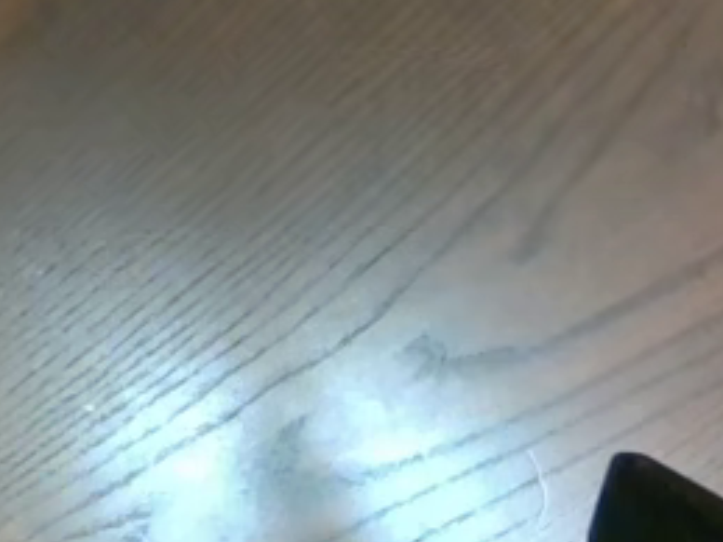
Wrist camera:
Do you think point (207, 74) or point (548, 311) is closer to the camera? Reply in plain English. The nearer one is point (207, 74).
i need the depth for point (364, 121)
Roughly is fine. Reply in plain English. Maybe 318 millimeters.
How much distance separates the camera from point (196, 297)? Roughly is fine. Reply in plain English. Approximately 329 millimeters.
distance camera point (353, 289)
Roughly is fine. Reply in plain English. Around 341 millimeters.
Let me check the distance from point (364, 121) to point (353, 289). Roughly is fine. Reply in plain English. approx 62 millimeters
